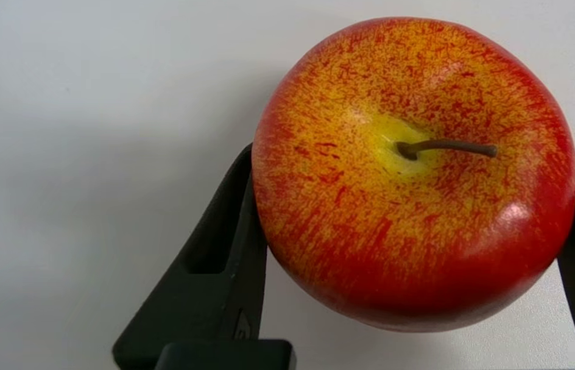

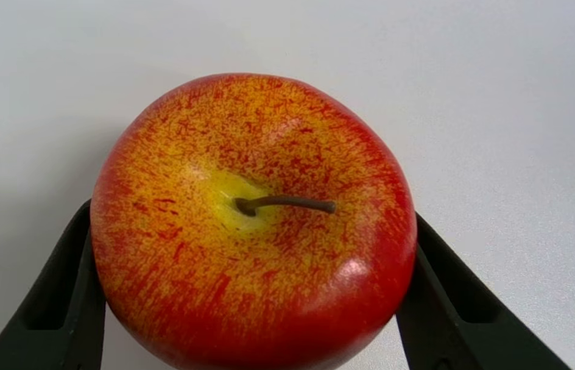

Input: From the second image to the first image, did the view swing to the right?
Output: No
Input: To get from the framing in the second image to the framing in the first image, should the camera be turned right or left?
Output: Left
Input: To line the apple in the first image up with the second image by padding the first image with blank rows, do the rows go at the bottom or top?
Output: Top
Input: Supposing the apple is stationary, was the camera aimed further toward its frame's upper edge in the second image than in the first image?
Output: Yes
